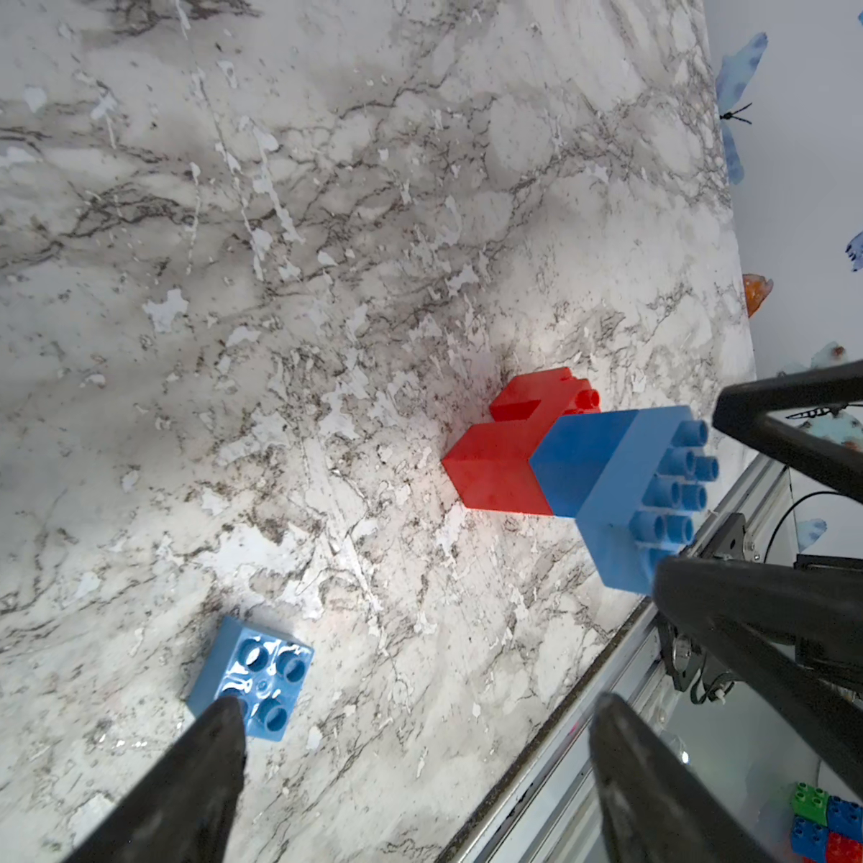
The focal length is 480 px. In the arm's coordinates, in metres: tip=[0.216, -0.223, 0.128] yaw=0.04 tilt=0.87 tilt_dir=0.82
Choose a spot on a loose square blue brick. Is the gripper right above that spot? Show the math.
Loose square blue brick: at (255, 676)
Where the gripper would land: (211, 605)
Offset right in the picture ~ 0.010 m
Offset up in the picture ~ -0.021 m
Picture right, in the arm's axes = (cos(yaw), sin(yaw)) = (cos(0.04), sin(0.04)) = (0.999, 0.040)
Picture up, in the arm's axes = (-sin(yaw), cos(yaw)) = (-0.040, 0.999)
Move = offset right * picture right + offset up * picture up = 0.010 * (0.999, 0.040) + (-0.021) * (-0.040, 0.999) = (0.011, -0.021) m
New position = tip + move = (0.216, -0.223) + (0.011, -0.021) = (0.227, -0.244) m
Length of the move = sqrt(0.011**2 + (-0.021)**2) = 0.024 m
Lined up (within 0.02 m)? 0.024 >= 0.02, so no
